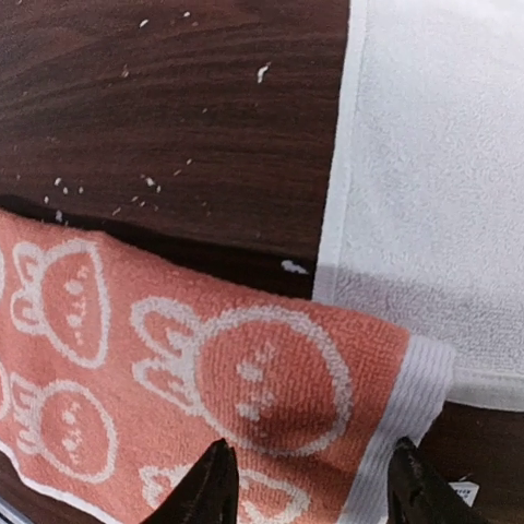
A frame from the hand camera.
Figure out whether the towel seen at (486, 228) lies left or right of the hand.
Answer:
right
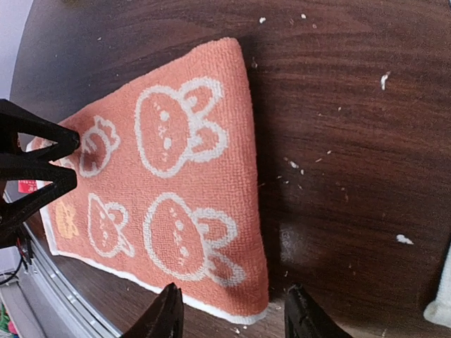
Figure out whether the salmon-orange towel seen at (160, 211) lies left or right of the hand.
Answer:
left
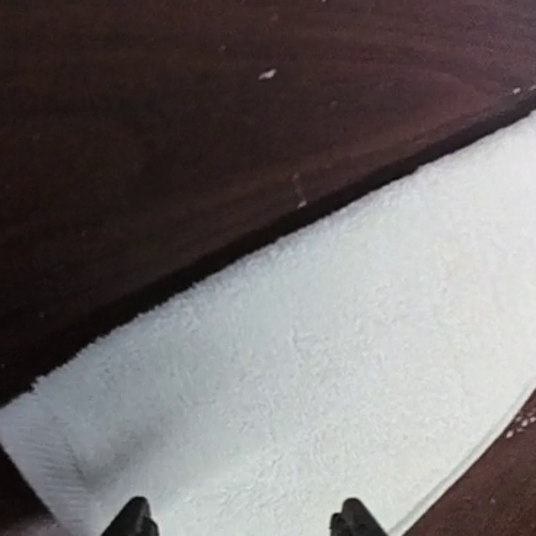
Figure out whether the towel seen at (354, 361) lies left or right of the hand.
Answer:
right
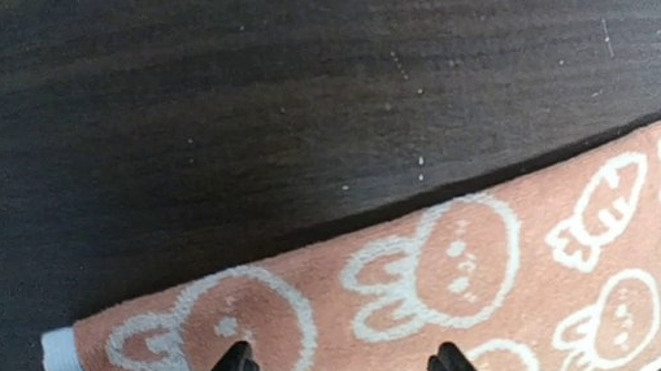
Figure out whether the towel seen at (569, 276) lies left or right of the hand.
Answer:
right
